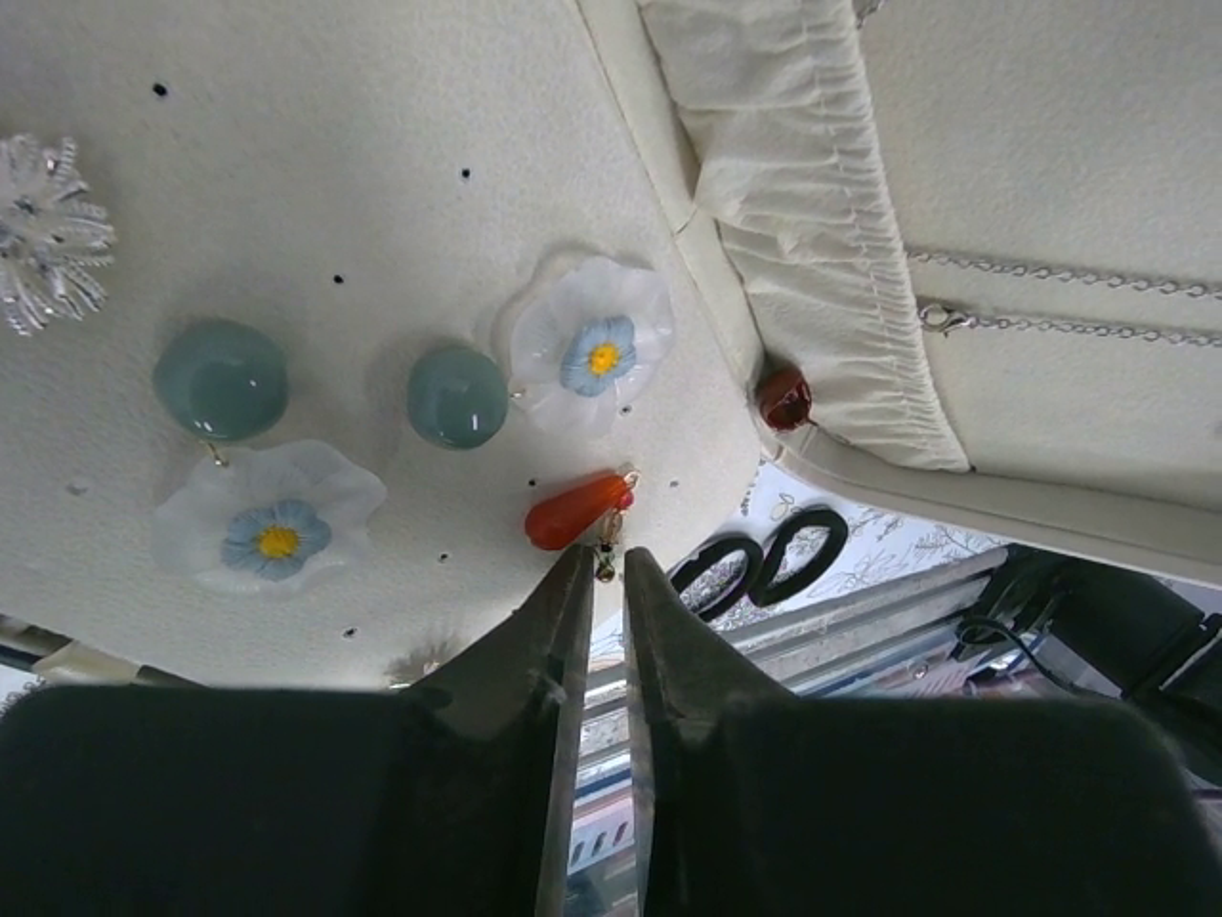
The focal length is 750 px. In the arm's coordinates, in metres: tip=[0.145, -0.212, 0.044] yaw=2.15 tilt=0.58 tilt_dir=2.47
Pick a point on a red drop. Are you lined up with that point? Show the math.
Red drop: at (562, 516)
Going straight down, the gripper lands at: (596, 561)
Offset right in the picture ≈ -0.008 m
Offset up in the picture ≈ 0.020 m
Picture right, in the arm's axes = (cos(yaw), sin(yaw)) = (cos(2.15), sin(2.15)) = (-0.547, 0.837)
Picture up, in the arm's axes = (-sin(yaw), cos(yaw)) = (-0.837, -0.547)
Move = offset right × picture right + offset up × picture up = -0.008 × (-0.547, 0.837) + 0.020 × (-0.837, -0.547) = (-0.012, -0.018) m
Goal = tip + move = (0.145, -0.212) + (-0.012, -0.018) = (0.133, -0.230) m
Distance to move = √((-0.012)² + (-0.018)²) = 0.022 m
Lined up (within 0.02 m)? 0.022 ≥ 0.02, so no
